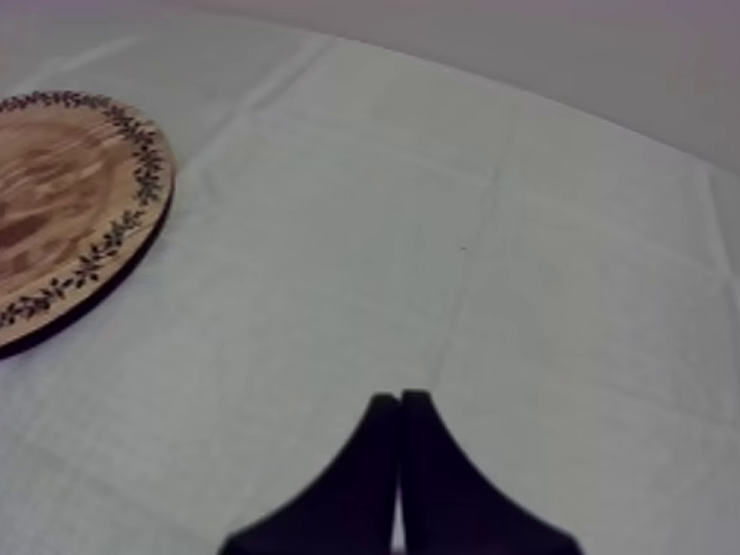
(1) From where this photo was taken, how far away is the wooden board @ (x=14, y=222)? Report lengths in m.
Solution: 0.342
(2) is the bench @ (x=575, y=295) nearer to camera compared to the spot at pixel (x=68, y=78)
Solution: Yes.
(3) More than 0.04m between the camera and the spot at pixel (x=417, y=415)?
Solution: Yes.
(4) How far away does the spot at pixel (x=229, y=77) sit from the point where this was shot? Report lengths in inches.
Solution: 20.3
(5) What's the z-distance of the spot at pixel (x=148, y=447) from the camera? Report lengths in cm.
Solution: 26.1
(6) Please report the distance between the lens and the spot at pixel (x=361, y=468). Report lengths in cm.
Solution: 8.2
